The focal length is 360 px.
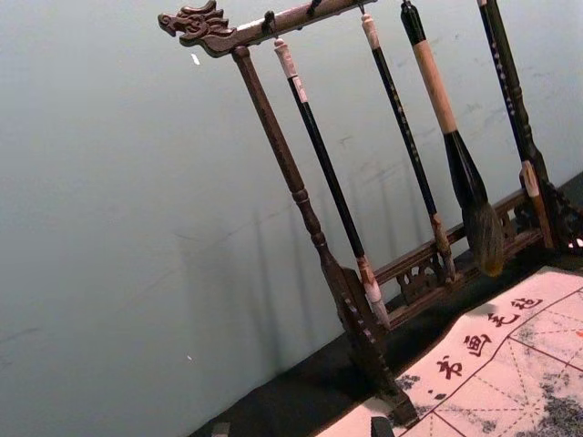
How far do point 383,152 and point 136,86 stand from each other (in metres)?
0.268

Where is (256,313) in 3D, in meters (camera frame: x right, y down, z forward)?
(-0.040, 0.110, 0.393)

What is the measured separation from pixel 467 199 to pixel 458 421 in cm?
13.9

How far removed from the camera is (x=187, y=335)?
1.226ft

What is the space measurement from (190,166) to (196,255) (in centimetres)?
9.1

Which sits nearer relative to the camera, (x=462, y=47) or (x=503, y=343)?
(x=503, y=343)

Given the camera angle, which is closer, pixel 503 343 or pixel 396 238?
pixel 503 343

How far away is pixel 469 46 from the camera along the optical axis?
43.0 centimetres

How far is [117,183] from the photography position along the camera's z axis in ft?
1.092

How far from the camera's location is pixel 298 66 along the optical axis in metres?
0.371

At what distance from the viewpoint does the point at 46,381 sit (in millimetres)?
337

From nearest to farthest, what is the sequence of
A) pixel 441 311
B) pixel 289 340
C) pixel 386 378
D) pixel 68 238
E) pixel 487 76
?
pixel 386 378
pixel 441 311
pixel 68 238
pixel 289 340
pixel 487 76

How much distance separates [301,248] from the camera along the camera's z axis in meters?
0.401

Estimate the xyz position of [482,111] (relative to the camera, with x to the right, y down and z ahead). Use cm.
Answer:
(23.8, -12.8, 44.8)

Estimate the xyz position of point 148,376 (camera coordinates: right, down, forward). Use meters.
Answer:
(-0.148, 0.168, 0.367)

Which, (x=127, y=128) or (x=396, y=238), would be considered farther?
(x=396, y=238)

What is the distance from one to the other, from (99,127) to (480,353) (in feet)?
1.168

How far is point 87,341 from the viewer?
0.344 meters

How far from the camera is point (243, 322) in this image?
39.0cm

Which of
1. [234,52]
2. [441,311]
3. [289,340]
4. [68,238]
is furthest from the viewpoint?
[289,340]

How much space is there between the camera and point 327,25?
1.224 ft

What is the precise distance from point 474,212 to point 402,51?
0.244 m

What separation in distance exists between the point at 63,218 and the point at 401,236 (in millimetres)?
357
